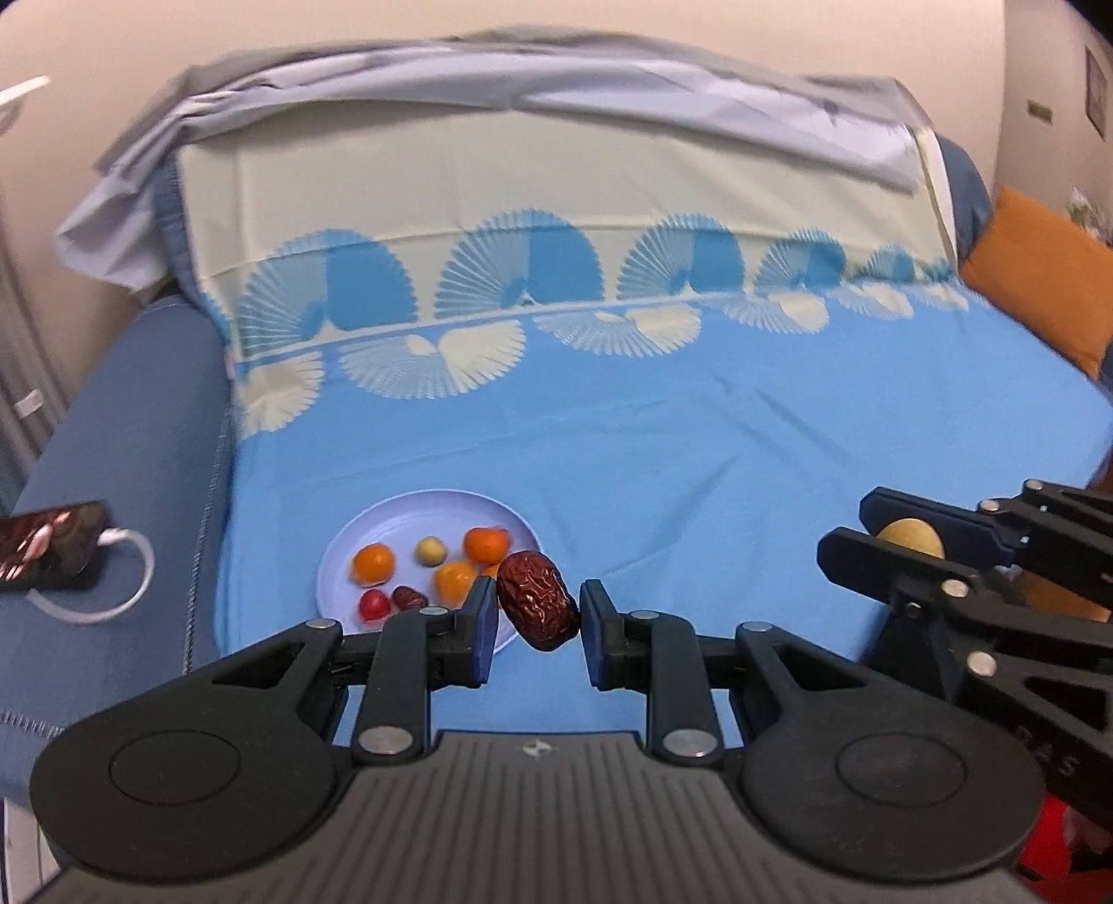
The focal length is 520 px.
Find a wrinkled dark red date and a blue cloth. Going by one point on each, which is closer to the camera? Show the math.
Wrinkled dark red date: pixel (535, 601), depth ~ 13.6 cm
Blue cloth: pixel (145, 441), depth ~ 38.3 cm
Compare the depths: 13.6 < 38.3
Closer: wrinkled dark red date
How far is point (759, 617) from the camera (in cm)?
39.8
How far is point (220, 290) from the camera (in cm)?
60.3
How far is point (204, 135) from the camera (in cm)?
49.3
